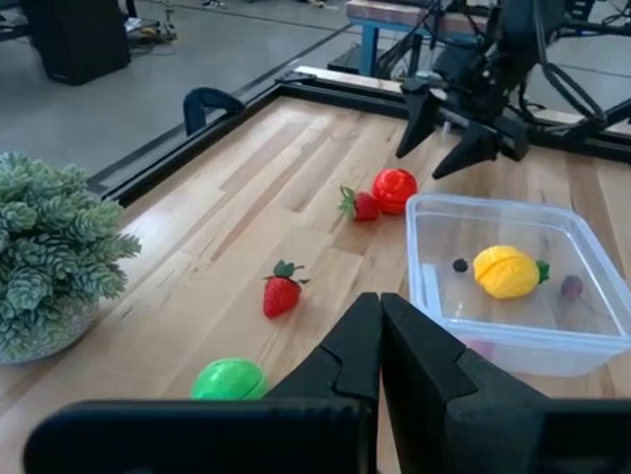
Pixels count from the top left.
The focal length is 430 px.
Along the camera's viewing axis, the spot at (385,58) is 199.0 centimeters out.
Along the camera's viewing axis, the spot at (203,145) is 60.9 centimeters out.
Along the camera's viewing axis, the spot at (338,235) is 46.8 centimeters out.
